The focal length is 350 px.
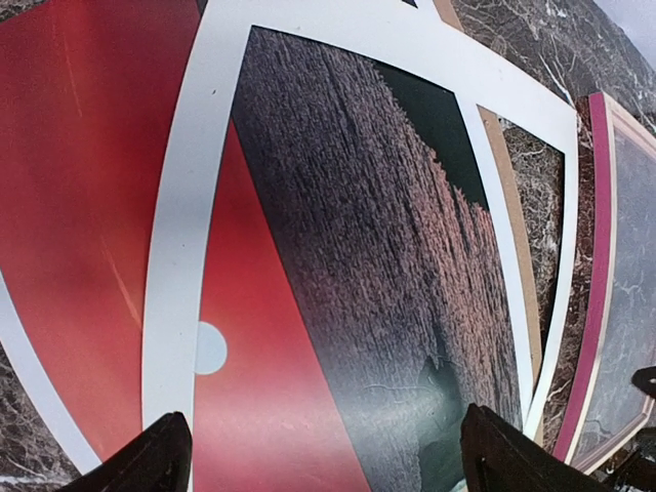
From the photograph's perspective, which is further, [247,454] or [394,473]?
[394,473]

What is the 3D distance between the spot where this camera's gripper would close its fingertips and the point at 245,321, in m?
0.079

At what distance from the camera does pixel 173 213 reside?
0.145 meters

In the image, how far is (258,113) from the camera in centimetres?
15.6

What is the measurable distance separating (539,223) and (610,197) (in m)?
0.108

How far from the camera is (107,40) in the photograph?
0.420ft

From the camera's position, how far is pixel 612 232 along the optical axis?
0.246 metres

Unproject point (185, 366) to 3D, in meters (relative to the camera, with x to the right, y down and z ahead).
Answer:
(-0.063, 0.056, 0.150)

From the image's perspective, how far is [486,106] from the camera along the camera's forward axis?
20.1 cm

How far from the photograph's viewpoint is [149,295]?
0.143m

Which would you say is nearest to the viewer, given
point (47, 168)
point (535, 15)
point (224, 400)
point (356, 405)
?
point (47, 168)

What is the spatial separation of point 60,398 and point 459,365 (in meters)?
0.229

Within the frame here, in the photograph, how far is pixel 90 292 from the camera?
5.30 inches

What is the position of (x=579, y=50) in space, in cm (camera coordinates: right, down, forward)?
(27.1, -20.5, 25.5)

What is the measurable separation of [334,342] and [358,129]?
109 millimetres

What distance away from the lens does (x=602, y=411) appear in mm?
305

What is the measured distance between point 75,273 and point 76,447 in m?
0.094

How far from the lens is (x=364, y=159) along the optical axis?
175 mm

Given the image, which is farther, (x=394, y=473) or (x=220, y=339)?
(x=394, y=473)

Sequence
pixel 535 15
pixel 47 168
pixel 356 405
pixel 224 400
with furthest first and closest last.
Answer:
pixel 535 15 → pixel 356 405 → pixel 224 400 → pixel 47 168

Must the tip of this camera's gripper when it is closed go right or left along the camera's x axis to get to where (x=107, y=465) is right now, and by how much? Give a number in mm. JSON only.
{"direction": "left", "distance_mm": 50}

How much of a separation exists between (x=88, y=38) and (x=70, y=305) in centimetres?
12.9

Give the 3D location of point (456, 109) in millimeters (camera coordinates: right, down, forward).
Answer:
(84, -85, 193)

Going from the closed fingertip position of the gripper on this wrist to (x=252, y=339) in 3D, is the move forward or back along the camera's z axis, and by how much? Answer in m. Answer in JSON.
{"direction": "forward", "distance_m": 0.068}

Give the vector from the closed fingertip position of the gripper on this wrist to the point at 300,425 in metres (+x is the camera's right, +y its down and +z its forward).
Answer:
(-0.012, 0.041, 0.078)

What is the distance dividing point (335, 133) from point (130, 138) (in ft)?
0.322

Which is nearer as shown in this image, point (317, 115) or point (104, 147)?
point (104, 147)
